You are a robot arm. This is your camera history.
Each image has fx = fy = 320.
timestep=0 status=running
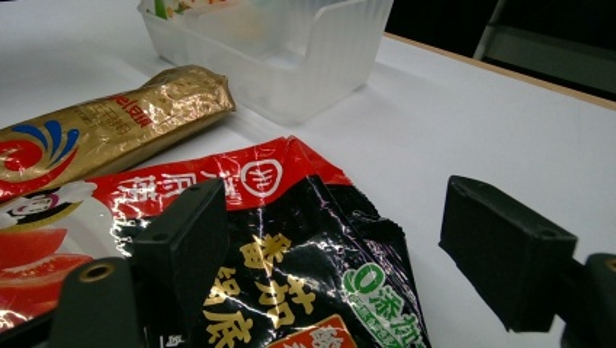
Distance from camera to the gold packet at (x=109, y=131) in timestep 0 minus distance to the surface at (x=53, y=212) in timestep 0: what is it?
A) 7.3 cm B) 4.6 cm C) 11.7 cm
A
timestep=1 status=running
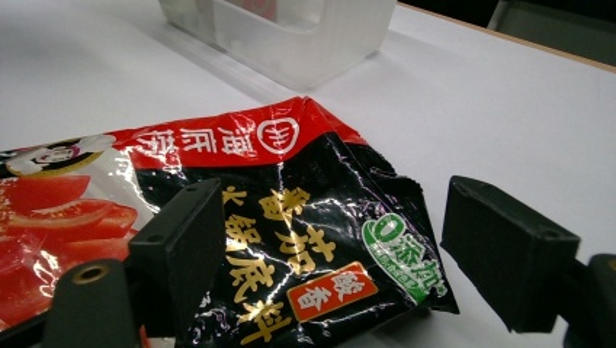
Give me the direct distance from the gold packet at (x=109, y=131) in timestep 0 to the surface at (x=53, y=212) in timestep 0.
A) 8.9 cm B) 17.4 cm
A
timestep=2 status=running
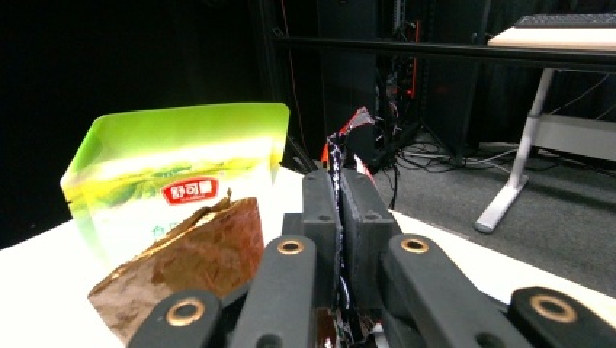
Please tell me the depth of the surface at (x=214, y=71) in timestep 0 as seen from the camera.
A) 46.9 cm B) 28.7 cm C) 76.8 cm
B
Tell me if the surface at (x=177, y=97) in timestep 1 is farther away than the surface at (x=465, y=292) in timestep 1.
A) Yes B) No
A
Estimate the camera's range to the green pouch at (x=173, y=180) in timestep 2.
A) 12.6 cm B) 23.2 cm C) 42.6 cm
B
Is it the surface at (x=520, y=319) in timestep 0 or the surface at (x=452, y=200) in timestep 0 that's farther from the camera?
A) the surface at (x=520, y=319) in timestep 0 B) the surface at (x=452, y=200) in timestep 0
B
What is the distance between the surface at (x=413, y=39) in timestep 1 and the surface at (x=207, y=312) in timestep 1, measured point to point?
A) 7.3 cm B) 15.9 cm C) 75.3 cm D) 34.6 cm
D
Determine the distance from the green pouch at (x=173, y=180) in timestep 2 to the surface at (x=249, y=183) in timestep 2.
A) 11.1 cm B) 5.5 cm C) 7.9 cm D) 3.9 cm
B
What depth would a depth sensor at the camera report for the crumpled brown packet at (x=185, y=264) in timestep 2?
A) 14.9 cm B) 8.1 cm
A
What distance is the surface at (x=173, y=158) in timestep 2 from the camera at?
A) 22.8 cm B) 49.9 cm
A
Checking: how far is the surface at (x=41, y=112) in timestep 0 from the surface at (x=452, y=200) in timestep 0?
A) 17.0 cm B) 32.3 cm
B
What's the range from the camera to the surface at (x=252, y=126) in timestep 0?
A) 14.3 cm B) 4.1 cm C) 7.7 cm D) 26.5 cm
D
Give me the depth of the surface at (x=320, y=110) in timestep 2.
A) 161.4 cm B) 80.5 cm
A
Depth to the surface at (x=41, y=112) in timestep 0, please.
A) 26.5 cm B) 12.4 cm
A
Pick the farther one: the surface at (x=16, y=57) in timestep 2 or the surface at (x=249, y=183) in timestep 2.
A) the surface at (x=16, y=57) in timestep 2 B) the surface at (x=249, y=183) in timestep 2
A
